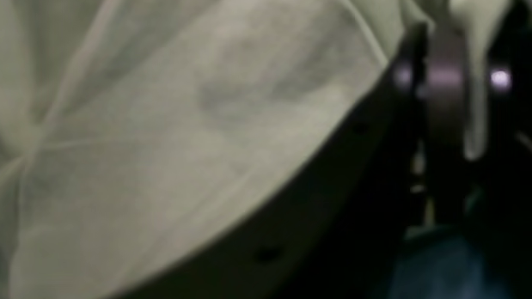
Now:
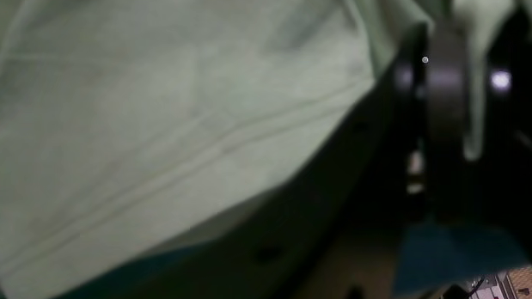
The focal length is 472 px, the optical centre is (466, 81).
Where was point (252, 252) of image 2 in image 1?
on the gripper
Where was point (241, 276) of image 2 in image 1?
on the gripper
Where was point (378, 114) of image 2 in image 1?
on the gripper
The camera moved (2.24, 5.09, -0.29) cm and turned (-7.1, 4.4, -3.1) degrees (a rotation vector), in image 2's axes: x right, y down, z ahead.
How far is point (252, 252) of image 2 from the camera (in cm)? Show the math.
Same point in image 1: it moves with the camera, so can't triangulate
Depth ~ 5.6 cm
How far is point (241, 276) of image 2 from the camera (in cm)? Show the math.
Same point in image 1: it moves with the camera, so can't triangulate
Depth ~ 5.2 cm
